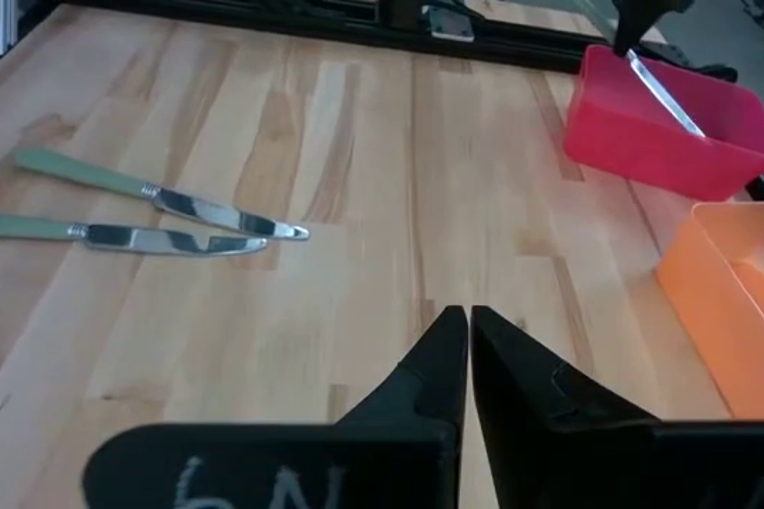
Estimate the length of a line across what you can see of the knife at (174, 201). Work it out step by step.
Real size ≈ 22.3 cm
Edge pixels: (16, 153), (300, 240)
Size in pixels = √((300 - 16)² + (240 - 153)²) = 297 px
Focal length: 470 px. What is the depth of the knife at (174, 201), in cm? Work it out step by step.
Depth = focal length × real size / size in pixels = 470 × 22.3 / 297 = 35.3 cm
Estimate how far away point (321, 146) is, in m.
0.41
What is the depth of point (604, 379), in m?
0.31
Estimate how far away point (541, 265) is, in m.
0.36
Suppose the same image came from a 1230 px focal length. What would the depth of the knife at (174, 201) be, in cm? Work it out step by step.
Depth = focal length × real size / size in pixels = 1230 × 22.3 / 297 = 92.4 cm
